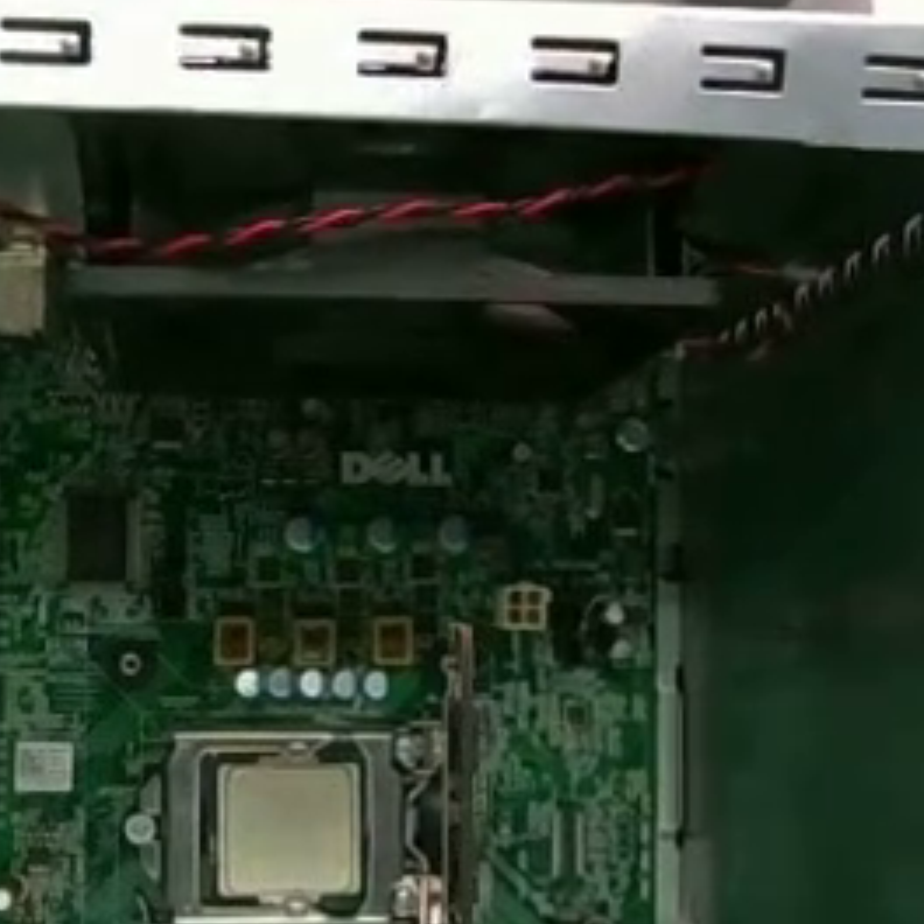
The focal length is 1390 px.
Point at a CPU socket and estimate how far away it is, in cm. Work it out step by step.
Pixel: (288, 820)
Opposite edges: (166, 833), (404, 833)
Size in the image = 404 − 166 = 238 px
Real size ≈ 5.5 cm
Depth = focal length × real size ÷ size in the image = 1390 × 5.5 ÷ 238 = 32.1 cm
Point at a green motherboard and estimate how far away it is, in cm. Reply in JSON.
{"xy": [29, 764], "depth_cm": 32.2}
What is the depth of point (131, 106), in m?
0.171
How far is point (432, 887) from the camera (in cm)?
32.6
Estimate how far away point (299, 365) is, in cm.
25.5
